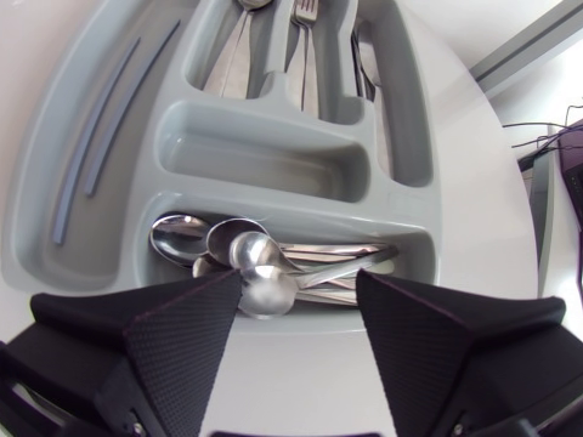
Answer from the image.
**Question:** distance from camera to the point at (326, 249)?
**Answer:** I'd say 18.2 centimeters.

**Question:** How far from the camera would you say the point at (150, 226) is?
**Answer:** 12.6 centimeters from the camera.

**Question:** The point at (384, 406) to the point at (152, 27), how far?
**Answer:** Close to 38.3 centimeters.

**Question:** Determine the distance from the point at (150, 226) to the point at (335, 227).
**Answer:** They're about 10.7 centimeters apart.

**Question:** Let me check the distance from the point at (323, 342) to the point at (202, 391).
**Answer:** Close to 11.1 centimeters.

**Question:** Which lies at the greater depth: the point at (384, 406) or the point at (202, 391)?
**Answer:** The point at (384, 406).

